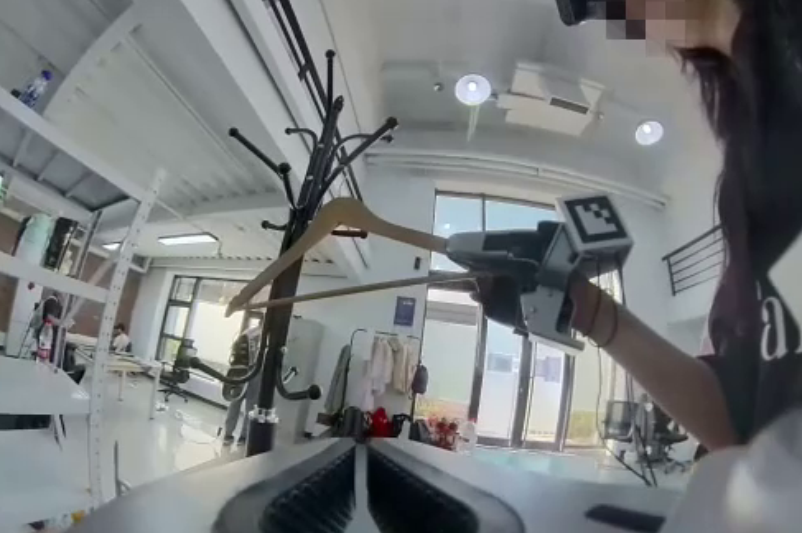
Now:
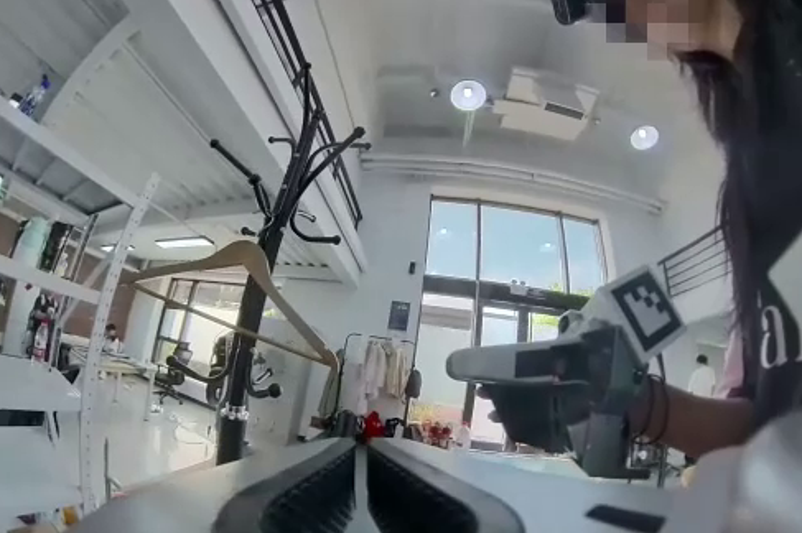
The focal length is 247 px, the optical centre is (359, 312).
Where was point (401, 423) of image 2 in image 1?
[407, 419]
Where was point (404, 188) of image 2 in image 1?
[408, 182]
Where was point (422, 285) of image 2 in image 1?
[427, 280]
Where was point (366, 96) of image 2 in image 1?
[369, 90]
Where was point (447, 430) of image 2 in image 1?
[453, 425]
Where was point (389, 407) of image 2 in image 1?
[396, 402]
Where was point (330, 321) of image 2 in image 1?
[335, 317]
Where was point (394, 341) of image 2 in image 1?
[400, 336]
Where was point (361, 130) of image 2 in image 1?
[394, 121]
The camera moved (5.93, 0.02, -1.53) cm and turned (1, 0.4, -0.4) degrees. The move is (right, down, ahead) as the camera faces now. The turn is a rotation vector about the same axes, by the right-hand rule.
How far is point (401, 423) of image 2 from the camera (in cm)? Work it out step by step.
In image 1: (407, 419)
Lens distortion: small
Corrected for the turn = (407, 419) rotated by (-1, -0.4, 0.4) degrees = (405, 424)
Disparity in x = 405 - 401 = 4 px, too small to triangulate
Depth by eye: about 326.3 cm
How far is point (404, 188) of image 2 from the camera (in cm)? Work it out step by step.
In image 1: (408, 182)
Lens distortion: too large to triangulate
Depth by eye: about 434.2 cm
